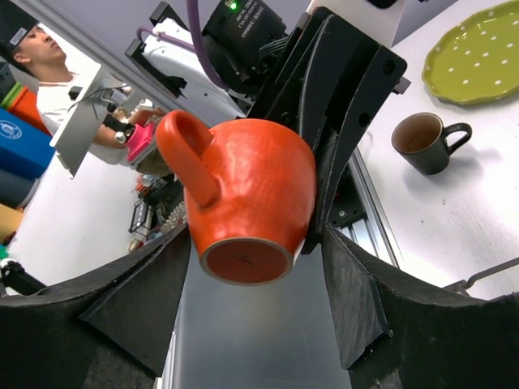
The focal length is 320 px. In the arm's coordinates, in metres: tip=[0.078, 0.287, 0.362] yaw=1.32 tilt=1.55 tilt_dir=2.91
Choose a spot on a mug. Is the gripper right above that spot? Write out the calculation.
Mug: pixel (246, 170)
Where the gripper would land: (254, 232)
Offset right in the picture: about 0.021 m, after correcting for the viewing angle (in raw pixels, the point is left of the landing spot)
Offset up in the picture: about 0.007 m
Picture right, in the arm's axes = (cos(yaw), sin(yaw)) = (cos(1.32), sin(1.32)) = (0.248, 0.969)
Picture up, in the arm's axes = (-sin(yaw), cos(yaw)) = (-0.969, 0.248)
Move = offset right * picture right + offset up * picture up = 0.021 * (0.248, 0.969) + 0.007 * (-0.969, 0.248) = (-0.002, 0.022) m
New position = tip + move = (0.078, 0.287) + (-0.002, 0.022) = (0.076, 0.309) m
Distance to move = sqrt((-0.002)^2 + 0.022^2) = 0.022 m
Lined up (within 0.02 m)? 0.022 >= 0.02, so no
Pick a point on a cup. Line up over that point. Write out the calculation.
Cup: pixel (418, 138)
Where the gripper would land: (254, 232)
Offset right in the picture: about 0.049 m
Offset up in the picture: about 0.282 m
Picture right, in the arm's axes = (cos(yaw), sin(yaw)) = (cos(1.32), sin(1.32)) = (0.248, 0.969)
Picture up, in the arm's axes = (-sin(yaw), cos(yaw)) = (-0.969, 0.248)
Move = offset right * picture right + offset up * picture up = 0.049 * (0.248, 0.969) + 0.282 * (-0.969, 0.248) = (-0.261, 0.117) m
New position = tip + move = (0.078, 0.287) + (-0.261, 0.117) = (-0.183, 0.404) m
Distance to move = sqrt((-0.261)^2 + 0.117^2) = 0.286 m
Already lined up (within 0.02 m)? 0.286 >= 0.02, so no
